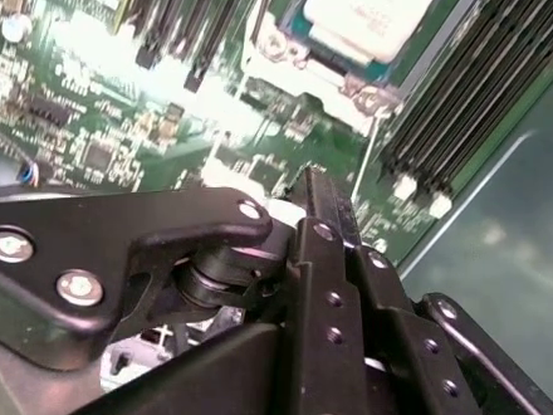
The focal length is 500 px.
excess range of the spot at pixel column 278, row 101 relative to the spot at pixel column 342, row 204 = 3 inches
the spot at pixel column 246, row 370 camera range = 3 inches
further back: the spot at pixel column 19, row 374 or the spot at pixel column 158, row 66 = the spot at pixel column 158, row 66
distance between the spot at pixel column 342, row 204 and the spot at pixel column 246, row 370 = 3 inches
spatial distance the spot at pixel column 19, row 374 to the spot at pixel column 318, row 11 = 7 inches
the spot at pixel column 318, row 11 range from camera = 8 inches
